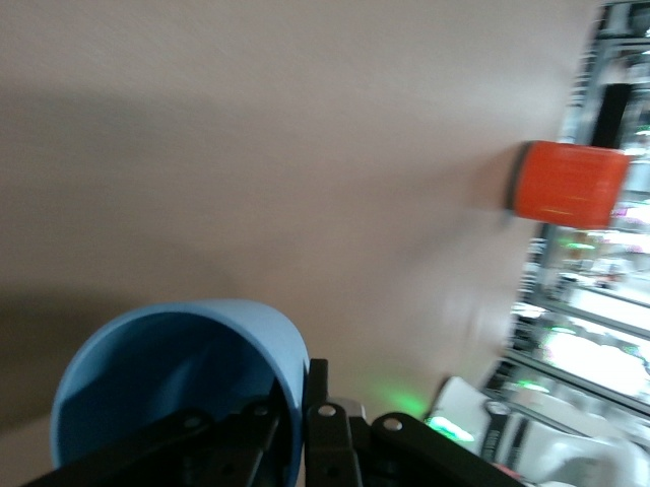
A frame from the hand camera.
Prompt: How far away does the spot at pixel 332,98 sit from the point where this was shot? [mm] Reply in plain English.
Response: The depth at the spot at pixel 332,98 is 334 mm.

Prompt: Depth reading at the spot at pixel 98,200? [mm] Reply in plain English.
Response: In this image, the depth of the spot at pixel 98,200 is roughly 208 mm.

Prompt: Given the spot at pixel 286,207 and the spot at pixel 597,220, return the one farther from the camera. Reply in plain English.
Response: As for the spot at pixel 286,207 and the spot at pixel 597,220, the farther away is the spot at pixel 597,220.

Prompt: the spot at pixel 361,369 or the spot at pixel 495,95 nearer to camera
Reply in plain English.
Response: Comparing how far the spot at pixel 361,369 and the spot at pixel 495,95 are from the camera, the nearer is the spot at pixel 361,369.

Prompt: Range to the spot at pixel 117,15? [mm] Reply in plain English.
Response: From the viewpoint of this photo, the spot at pixel 117,15 is 192 mm away.

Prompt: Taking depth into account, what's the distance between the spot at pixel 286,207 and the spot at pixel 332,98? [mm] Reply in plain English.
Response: The straight-line distance between the spot at pixel 286,207 and the spot at pixel 332,98 is 101 mm.

